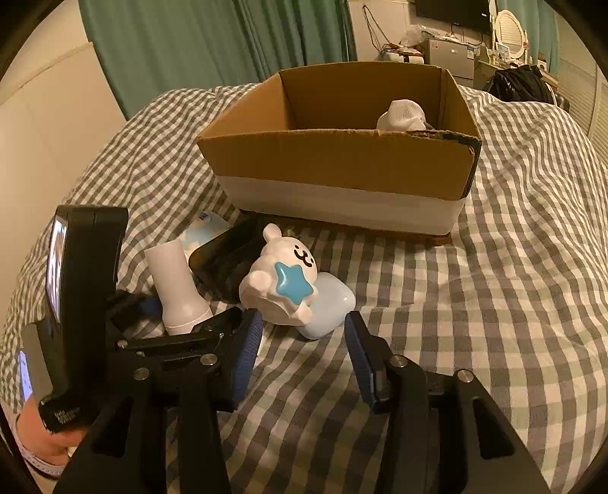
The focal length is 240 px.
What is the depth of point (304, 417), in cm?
9.9
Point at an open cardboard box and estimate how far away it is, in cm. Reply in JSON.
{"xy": [342, 160], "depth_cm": 13.6}
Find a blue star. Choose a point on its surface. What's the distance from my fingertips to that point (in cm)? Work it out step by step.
Where the fingertips would meet: pixel (305, 319), depth ≈ 12.9 cm
Blue star: pixel (281, 274), depth ≈ 13.6 cm
Ahead = object depth - fingertip depth = 13.6 - 12.9 = 0.7 cm
Right of the fingertips ≈ -1.4 cm
Down from the fingertips ≈ -2.6 cm
Straight-line distance = √(ahead² + right² + down²) = √(0.7² + (-1.4)² + (-2.6)²) = 3.0 cm
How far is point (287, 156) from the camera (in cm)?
14.8
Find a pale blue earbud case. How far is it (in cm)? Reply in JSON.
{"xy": [330, 304], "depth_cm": 16.0}
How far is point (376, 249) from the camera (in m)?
0.188
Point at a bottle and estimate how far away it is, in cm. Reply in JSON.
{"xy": [175, 277], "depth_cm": 15.5}
